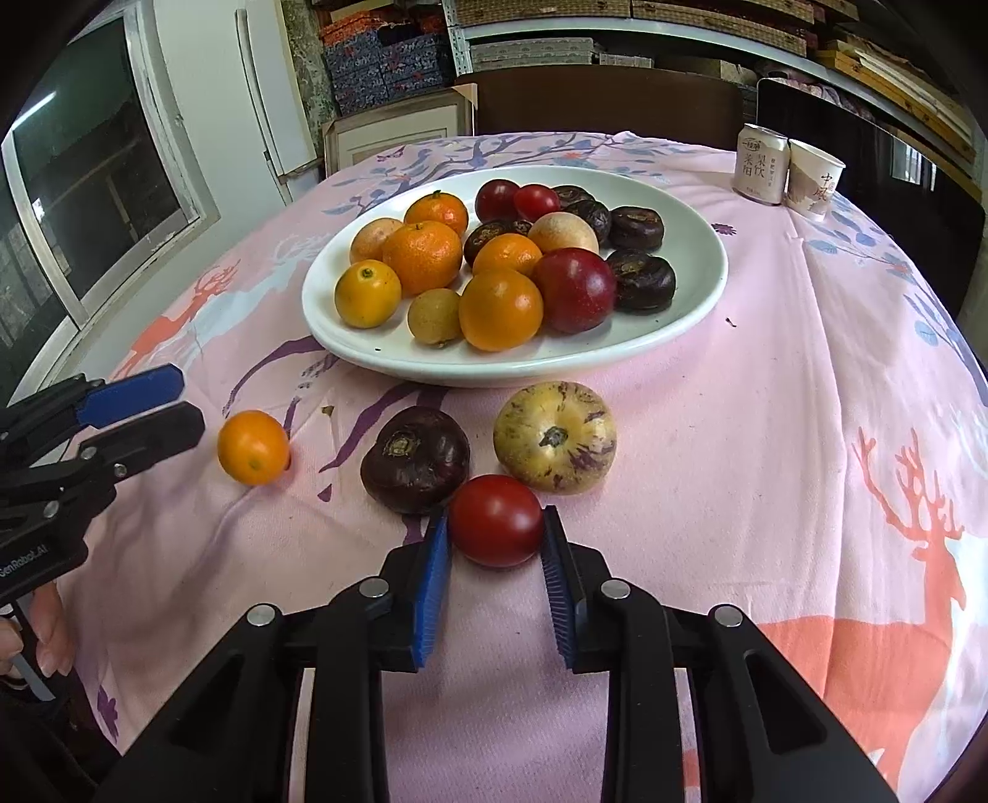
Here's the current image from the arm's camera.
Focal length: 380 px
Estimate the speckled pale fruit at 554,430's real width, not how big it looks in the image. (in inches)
1.6 in.
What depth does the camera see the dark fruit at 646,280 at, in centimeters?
16.5 cm.
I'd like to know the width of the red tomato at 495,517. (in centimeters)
2.9 cm.
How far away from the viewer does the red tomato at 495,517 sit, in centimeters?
10.9 cm.
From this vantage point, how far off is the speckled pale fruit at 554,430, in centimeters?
11.6 cm.
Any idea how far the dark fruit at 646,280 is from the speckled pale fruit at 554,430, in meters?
0.102 m.
